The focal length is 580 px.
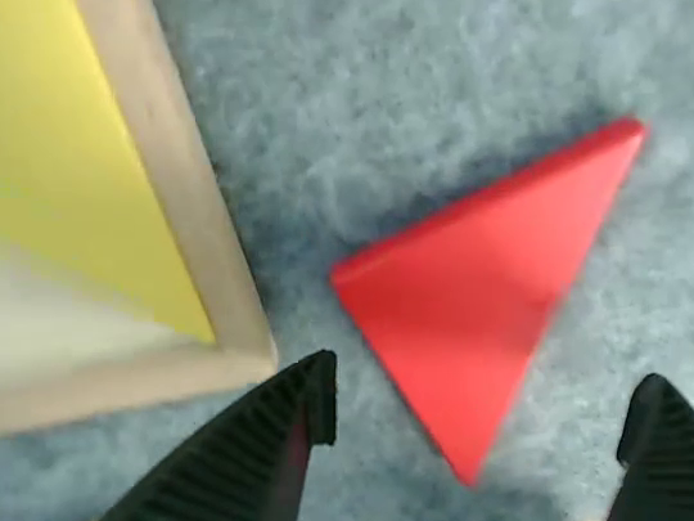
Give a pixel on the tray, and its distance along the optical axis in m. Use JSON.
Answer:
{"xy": [181, 207], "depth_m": 0.112}

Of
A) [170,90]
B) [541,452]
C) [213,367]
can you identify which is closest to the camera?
[170,90]

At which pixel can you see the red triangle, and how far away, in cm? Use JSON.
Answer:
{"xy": [490, 292], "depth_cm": 12.1}

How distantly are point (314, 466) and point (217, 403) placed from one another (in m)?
0.032

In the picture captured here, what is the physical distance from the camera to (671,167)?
11.5 cm

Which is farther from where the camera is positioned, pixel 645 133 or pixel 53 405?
pixel 53 405

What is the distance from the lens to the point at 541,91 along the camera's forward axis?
110 mm

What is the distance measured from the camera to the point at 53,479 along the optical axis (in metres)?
0.156

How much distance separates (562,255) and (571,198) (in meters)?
0.012

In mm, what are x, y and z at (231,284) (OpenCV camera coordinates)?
(-24, 5, 120)

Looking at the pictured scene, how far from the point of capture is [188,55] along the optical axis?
10.8cm

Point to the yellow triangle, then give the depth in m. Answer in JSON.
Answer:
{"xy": [64, 144], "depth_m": 0.107}

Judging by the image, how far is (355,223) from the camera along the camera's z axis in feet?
0.403

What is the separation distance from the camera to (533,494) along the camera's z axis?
0.517ft

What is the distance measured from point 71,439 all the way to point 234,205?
7.8 cm

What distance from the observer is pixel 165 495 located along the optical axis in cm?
8.2

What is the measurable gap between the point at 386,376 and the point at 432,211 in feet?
0.144

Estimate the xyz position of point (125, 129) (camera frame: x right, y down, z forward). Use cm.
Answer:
(-3.9, -2.3, 10.6)

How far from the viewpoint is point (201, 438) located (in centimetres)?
9.3

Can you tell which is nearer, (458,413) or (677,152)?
(677,152)
